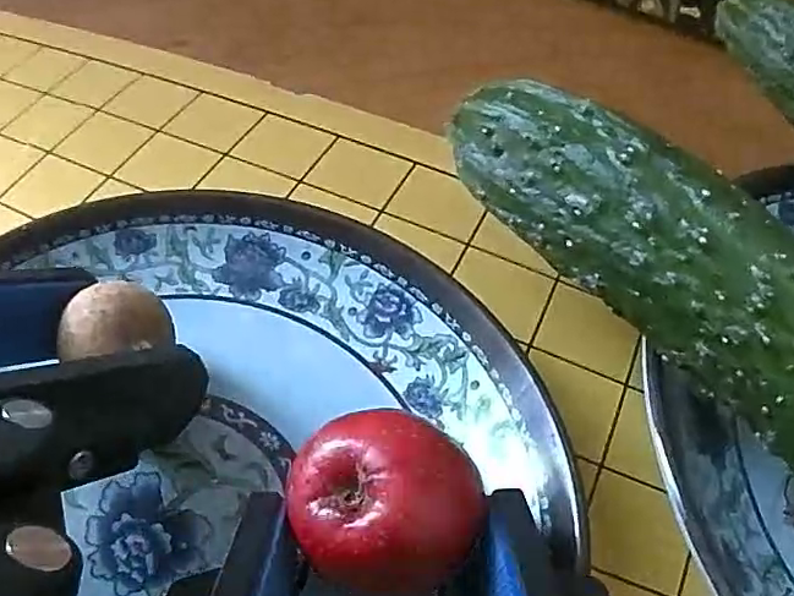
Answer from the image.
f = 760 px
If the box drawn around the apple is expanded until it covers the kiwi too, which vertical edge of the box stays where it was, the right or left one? Right
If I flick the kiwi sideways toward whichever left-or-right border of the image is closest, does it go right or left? Left
